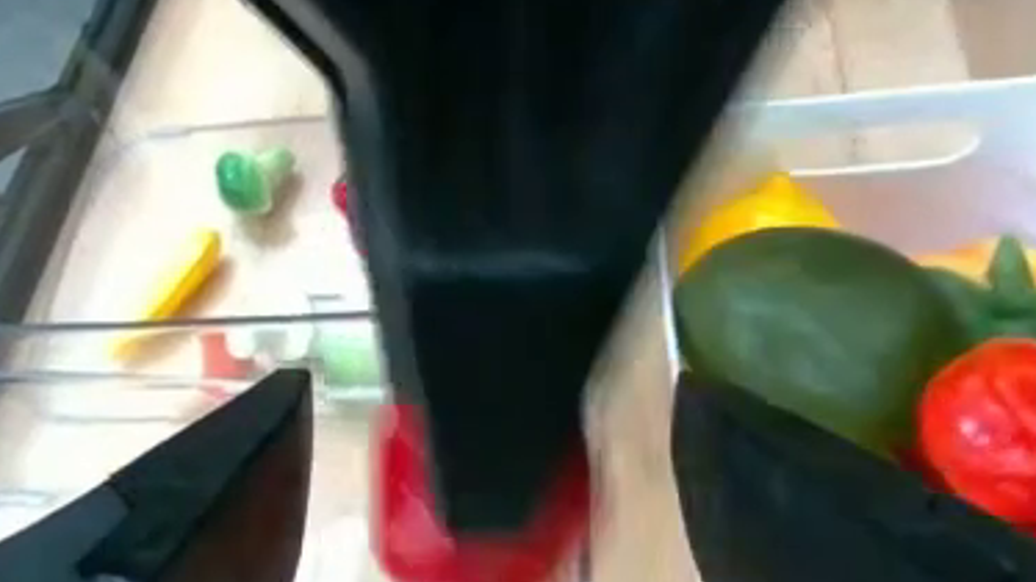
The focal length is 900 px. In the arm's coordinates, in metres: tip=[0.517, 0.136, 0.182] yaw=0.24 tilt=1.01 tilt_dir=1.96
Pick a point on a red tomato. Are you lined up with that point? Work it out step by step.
Red tomato: pixel (1026, 430)
Going straight down, the gripper lands at: (504, 404)
Error right in the picture ≈ 0.087 m
Error up in the picture ≈ 0.021 m (measured in the arm's xy plane; from this camera angle, the point appears below the landing spot)
Picture right, in the arm's axes = (cos(yaw), sin(yaw)) = (cos(0.24), sin(0.24)) = (0.971, 0.238)
Picture up, in the arm's axes = (-sin(yaw), cos(yaw)) = (-0.238, 0.971)
Move = error right × picture right + error up × picture up = 0.087 × (0.971, 0.238) + 0.021 × (-0.238, 0.971) = (0.079, 0.041) m
New position = tip + move = (0.517, 0.136) + (0.079, 0.041) = (0.596, 0.177) m
Distance to move = √(0.079² + 0.041²) = 0.089 m
Lined up (within 0.02 m)? 0.089 ≥ 0.02, so no
